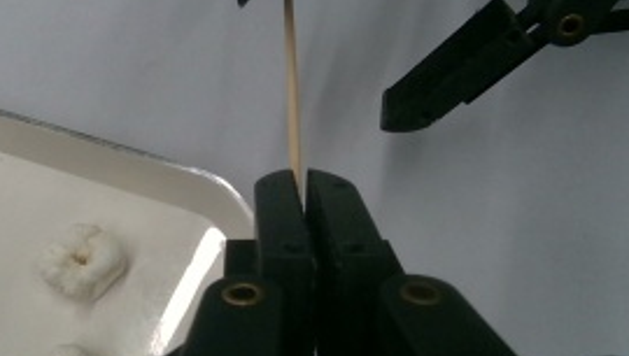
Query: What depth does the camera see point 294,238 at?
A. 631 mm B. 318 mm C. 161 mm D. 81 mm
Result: D. 81 mm
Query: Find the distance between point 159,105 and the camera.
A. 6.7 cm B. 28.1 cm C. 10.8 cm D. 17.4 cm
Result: D. 17.4 cm
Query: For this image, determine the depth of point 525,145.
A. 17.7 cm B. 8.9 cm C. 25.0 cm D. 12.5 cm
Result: A. 17.7 cm
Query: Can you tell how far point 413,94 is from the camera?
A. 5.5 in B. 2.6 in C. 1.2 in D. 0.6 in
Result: A. 5.5 in
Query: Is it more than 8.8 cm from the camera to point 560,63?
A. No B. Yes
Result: B. Yes
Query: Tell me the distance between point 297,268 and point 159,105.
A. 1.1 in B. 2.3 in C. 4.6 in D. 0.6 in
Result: C. 4.6 in
